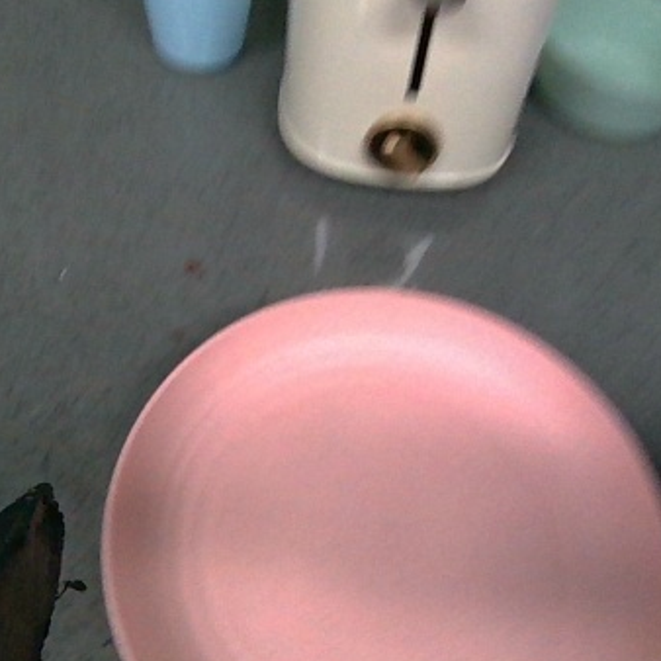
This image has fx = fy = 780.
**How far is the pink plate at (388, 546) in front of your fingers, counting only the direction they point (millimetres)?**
About 165mm.

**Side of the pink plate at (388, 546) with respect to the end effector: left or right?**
Right!

